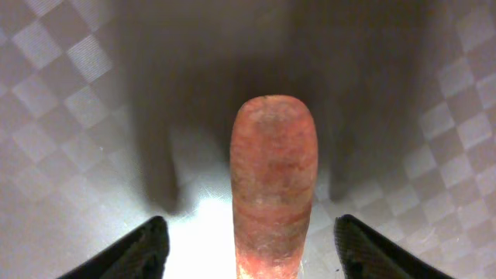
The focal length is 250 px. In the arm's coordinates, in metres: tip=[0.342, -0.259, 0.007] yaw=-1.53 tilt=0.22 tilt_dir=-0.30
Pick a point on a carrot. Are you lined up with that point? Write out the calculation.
Carrot: at (273, 186)
Where the gripper would land: (247, 229)
Offset right in the image: about 0.006 m
Offset up in the image: about 0.026 m
Image right, in the arm's axes = (cos(yaw), sin(yaw)) = (cos(-1.53), sin(-1.53)) = (0.041, -0.999)
Image up, in the arm's axes = (-sin(yaw), cos(yaw)) = (0.999, 0.041)
Move = offset right * image right + offset up * image up = 0.006 * (0.041, -0.999) + 0.026 * (0.999, 0.041) = (0.026, -0.005) m
Target = tip + move = (0.342, -0.259) + (0.026, -0.005) = (0.368, -0.264) m
Length of the move = sqrt(0.026^2 + (-0.005)^2) = 0.026 m
Lined up (within 0.02 m)? 0.026 >= 0.02, so no
